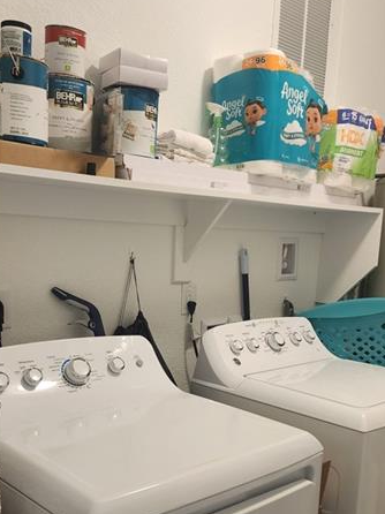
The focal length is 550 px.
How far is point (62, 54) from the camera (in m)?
1.43
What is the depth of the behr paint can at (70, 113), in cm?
143.0
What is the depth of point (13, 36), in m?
1.30
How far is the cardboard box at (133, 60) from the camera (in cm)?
149.9
